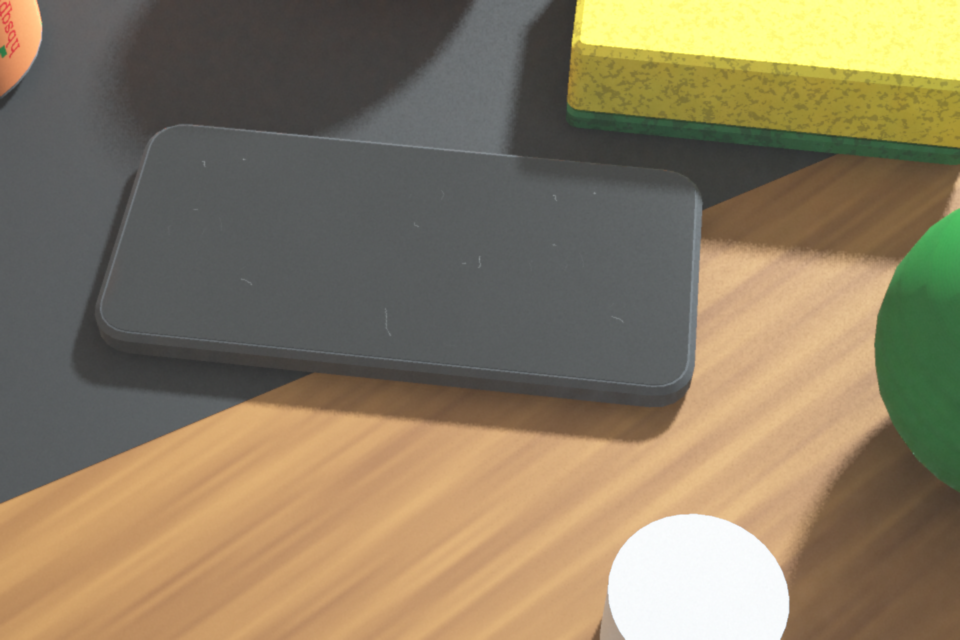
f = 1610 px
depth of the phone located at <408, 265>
about 39.5 centimetres
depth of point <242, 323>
about 38.5 centimetres
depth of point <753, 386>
about 38.6 centimetres
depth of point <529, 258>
about 39.7 centimetres
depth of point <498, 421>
about 38.0 centimetres
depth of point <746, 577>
about 33.1 centimetres
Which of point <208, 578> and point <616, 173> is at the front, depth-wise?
point <208, 578>
